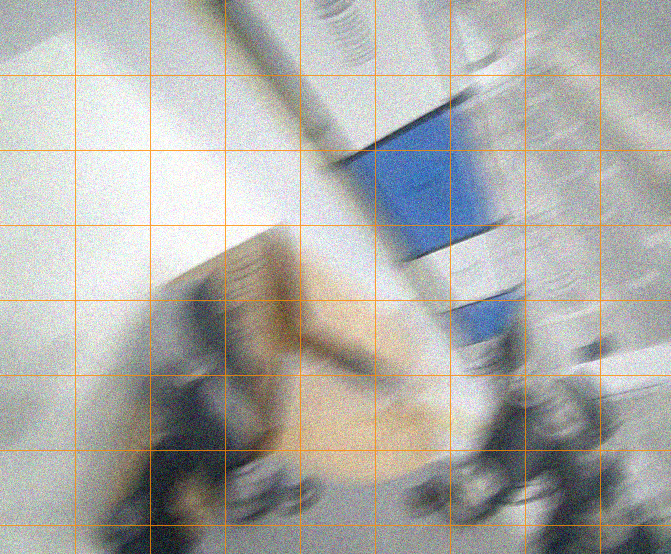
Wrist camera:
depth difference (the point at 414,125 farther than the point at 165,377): 219.1 cm
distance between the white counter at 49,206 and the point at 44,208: 0.4 cm
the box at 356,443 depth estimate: 24.3 cm
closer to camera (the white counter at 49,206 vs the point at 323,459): the point at 323,459
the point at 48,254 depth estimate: 26.2 cm
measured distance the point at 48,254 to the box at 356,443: 30.5 cm
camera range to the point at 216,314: 10.6 cm
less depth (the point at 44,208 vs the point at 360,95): the point at 44,208
